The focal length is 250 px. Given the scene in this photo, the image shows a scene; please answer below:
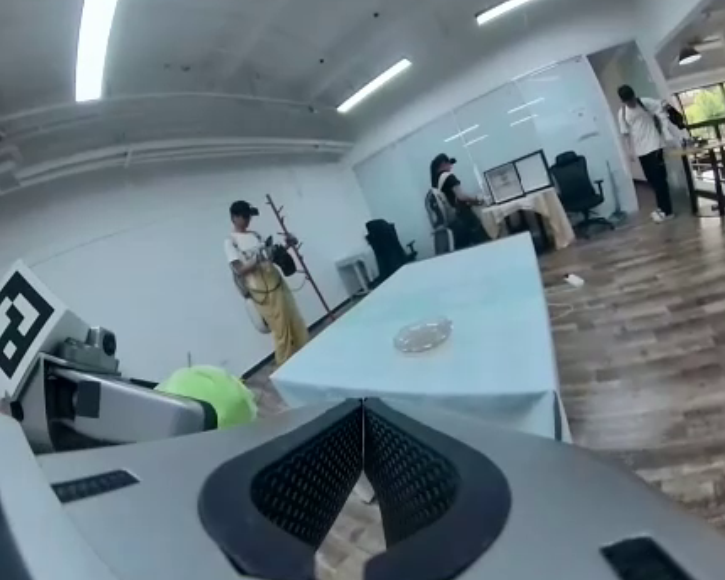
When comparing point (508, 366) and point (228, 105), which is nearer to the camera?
point (508, 366)

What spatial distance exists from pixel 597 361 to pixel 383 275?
9.461 feet

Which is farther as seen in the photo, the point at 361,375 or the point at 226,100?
the point at 226,100

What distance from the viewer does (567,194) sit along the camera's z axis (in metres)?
2.709

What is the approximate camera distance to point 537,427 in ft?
1.114

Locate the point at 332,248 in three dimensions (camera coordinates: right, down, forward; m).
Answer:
(-0.495, -0.686, 4.189)

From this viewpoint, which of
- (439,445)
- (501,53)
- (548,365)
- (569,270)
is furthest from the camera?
(501,53)

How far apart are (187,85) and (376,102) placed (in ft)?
10.007

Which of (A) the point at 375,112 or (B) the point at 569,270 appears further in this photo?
(A) the point at 375,112

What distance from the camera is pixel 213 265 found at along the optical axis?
2.804 meters

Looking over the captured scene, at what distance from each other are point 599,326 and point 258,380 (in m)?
3.158

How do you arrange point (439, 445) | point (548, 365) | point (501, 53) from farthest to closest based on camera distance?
1. point (501, 53)
2. point (548, 365)
3. point (439, 445)

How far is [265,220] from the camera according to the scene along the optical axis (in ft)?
11.173

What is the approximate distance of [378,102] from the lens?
151.21 inches

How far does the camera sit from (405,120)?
12.424 ft

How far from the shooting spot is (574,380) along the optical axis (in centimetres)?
111.3

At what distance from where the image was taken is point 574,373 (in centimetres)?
114.7

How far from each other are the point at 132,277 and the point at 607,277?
4.539m

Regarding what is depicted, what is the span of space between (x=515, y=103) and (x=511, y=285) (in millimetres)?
3922

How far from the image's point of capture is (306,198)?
12.976 ft

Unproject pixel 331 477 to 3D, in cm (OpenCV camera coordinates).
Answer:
(-1.2, 7.0, 8.4)

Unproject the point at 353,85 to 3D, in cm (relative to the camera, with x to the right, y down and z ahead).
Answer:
(-18.2, -350.8, 360.5)

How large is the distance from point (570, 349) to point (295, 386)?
159.8cm
